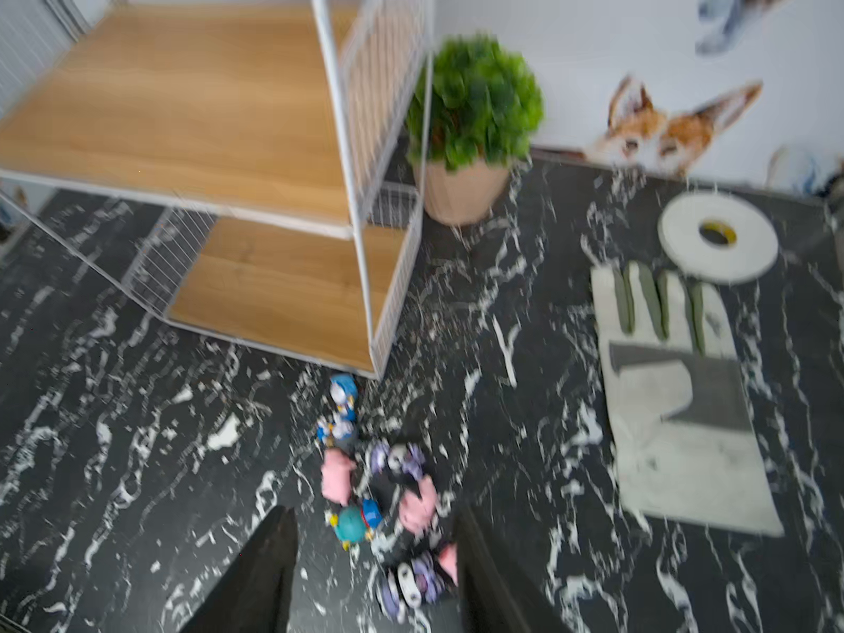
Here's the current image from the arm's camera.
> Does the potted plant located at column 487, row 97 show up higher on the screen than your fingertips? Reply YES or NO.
YES
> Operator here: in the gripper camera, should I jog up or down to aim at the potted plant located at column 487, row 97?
Up
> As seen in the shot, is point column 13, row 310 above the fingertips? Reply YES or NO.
YES
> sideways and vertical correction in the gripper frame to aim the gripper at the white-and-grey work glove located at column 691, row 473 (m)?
Right by 0.309 meters, down by 0.193 meters
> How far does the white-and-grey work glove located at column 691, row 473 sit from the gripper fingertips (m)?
0.410 meters
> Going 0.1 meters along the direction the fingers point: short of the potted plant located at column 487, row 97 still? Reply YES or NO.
YES
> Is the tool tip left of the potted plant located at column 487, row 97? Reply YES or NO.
YES
